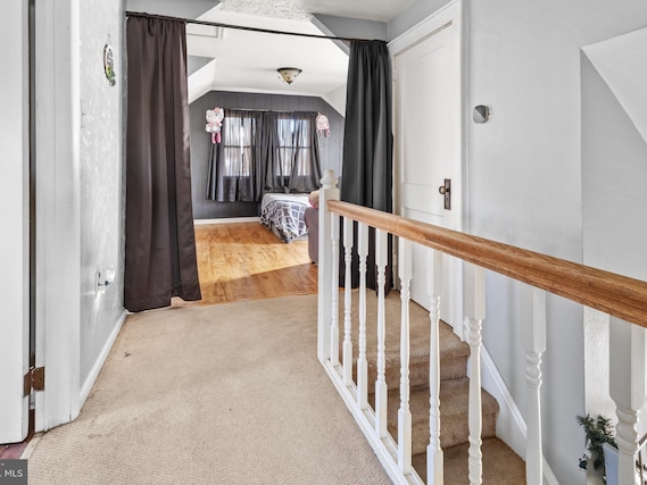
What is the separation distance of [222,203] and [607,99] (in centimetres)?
687

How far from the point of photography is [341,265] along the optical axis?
3378mm

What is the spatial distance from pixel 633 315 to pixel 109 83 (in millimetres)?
2501

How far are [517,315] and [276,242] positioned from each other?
13.5 ft

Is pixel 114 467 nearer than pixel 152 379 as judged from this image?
Yes

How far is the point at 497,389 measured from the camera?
7.65 feet

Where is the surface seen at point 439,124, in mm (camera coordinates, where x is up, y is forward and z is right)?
(776, 2802, 760)

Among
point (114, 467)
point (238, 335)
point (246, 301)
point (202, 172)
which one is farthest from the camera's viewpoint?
point (202, 172)

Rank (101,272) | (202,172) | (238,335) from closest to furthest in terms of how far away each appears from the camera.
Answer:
(101,272) → (238,335) → (202,172)

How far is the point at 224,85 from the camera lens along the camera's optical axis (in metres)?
7.20

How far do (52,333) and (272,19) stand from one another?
307cm

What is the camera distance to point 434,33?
9.11 ft

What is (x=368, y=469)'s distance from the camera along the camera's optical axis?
1.47 metres

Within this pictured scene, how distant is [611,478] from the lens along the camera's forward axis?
1.68 metres

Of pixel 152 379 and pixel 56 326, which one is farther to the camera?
pixel 152 379

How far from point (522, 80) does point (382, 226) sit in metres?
1.19

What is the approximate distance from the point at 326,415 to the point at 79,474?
91cm

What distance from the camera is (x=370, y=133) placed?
10.9ft

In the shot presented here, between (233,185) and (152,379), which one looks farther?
(233,185)

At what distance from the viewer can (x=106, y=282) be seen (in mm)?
2140

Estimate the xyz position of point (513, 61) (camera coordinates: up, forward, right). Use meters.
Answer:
(0.90, 2.13, 0.94)

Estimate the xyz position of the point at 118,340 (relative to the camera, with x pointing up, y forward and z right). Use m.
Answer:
(-0.57, 2.44, -1.20)

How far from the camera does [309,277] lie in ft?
13.3
